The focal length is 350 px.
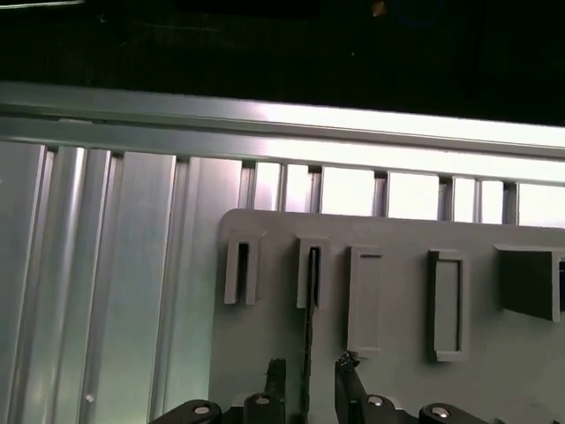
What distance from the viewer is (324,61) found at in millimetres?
992

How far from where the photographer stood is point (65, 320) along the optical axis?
0.20 metres

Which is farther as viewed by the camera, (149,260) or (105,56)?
(105,56)

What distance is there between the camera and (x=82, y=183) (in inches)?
8.07

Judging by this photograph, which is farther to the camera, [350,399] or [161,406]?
[161,406]

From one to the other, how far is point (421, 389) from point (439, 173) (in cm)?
12.6

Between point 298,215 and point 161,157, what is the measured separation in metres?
0.09

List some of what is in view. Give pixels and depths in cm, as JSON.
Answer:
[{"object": "ribbed metal worktop", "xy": [115, 265], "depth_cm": 20.1}, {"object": "grey fixture block", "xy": [397, 234], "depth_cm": 20.1}]

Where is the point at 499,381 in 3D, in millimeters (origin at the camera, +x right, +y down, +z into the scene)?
(124, 93, 197)

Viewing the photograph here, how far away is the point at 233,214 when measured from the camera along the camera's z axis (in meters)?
0.20

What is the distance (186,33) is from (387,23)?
58.4 centimetres

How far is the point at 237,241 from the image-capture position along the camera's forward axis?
0.583ft

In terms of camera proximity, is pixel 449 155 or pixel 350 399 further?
pixel 449 155

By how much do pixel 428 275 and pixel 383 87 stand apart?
0.91 meters

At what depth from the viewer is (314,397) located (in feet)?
0.63

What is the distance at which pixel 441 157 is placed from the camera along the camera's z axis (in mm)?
211

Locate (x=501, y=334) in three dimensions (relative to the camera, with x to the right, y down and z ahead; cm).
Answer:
(12.7, 6.7, 19.9)

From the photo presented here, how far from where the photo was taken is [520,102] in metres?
1.00
